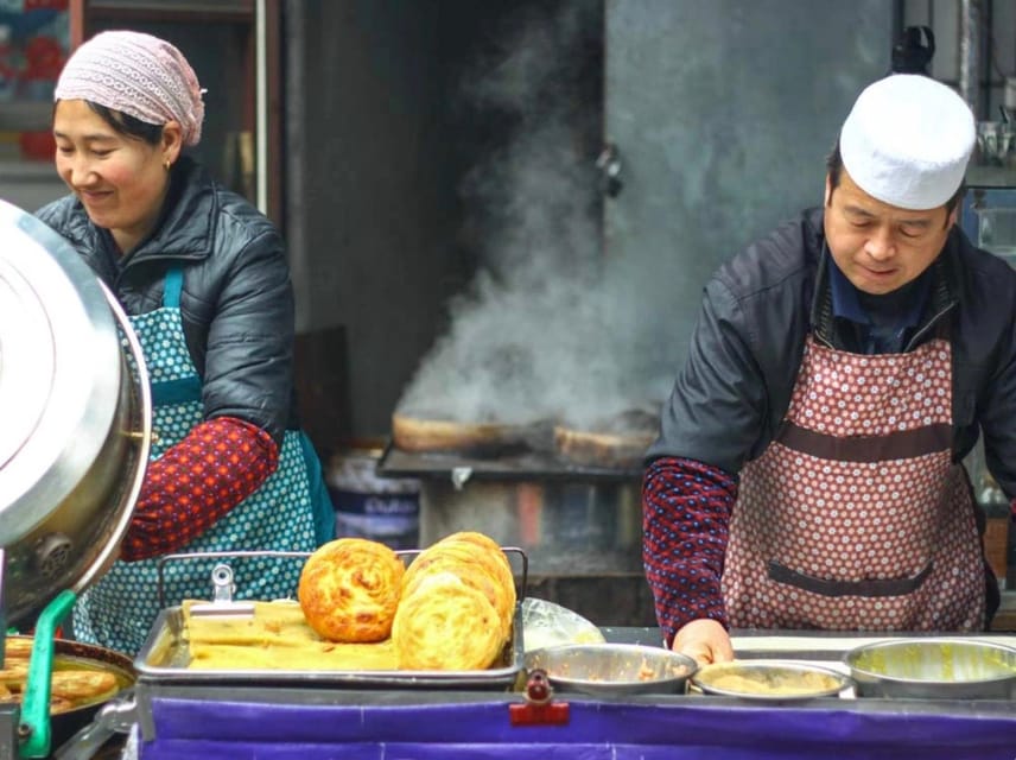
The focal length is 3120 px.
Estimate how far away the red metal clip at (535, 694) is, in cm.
386.5
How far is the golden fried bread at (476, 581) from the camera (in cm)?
434.0
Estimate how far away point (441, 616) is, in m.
4.062
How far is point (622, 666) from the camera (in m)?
4.328
